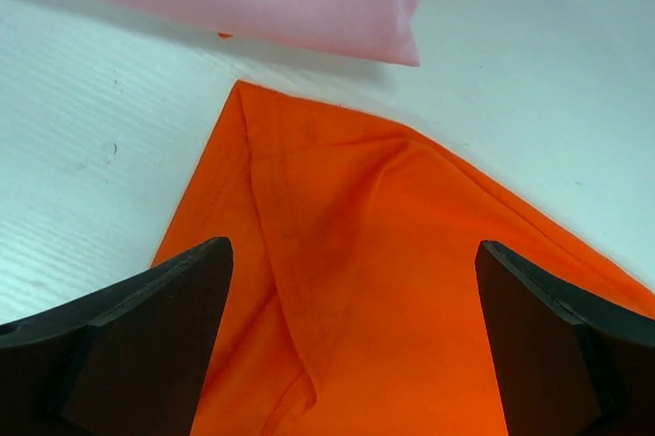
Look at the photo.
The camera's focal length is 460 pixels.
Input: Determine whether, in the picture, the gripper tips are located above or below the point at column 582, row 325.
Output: above
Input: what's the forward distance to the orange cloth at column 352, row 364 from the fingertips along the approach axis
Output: about 0.7 cm
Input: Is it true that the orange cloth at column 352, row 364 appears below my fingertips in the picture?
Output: yes
